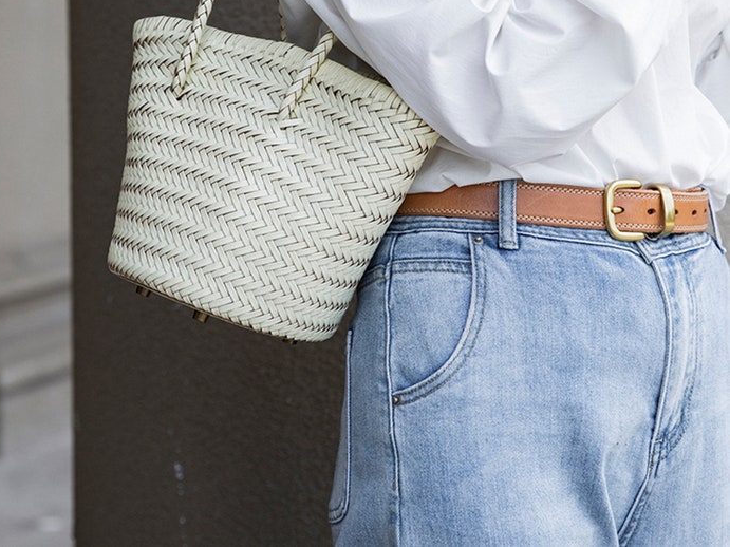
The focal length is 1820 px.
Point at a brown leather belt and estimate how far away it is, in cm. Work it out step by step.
Location: (576, 206)
Endpoints: (405, 200), (709, 212)
Size in pixels = sqrt((709 - 405)^2 + (212 - 200)^2) = 304 px
Actual size: about 23.2 cm
Depth = focal length * actual size / size in pixels = 1820 * 23.2 / 304 = 138.9 cm
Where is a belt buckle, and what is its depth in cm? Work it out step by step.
Location: (619, 210)
Endpoints: (604, 208), (675, 211)
Size in pixels = sqrt((675 - 604)^2 + (211 - 208)^2) = 71 px
Actual size: about 5.4 cm
Depth = focal length * actual size / size in pixels = 1820 * 5.4 / 71 = 138.4 cm
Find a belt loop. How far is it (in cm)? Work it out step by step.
Location: (508, 215)
Endpoints: (507, 249), (508, 181)
Size in pixels = sqrt((508 - 507)^2 + (249 - 181)^2) = 68 px
Actual size: about 5.2 cm
Depth = focal length * actual size / size in pixels = 1820 * 5.2 / 68 = 139.2 cm
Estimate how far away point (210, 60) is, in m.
1.433
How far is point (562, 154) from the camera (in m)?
1.378
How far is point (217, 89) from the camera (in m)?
1.425
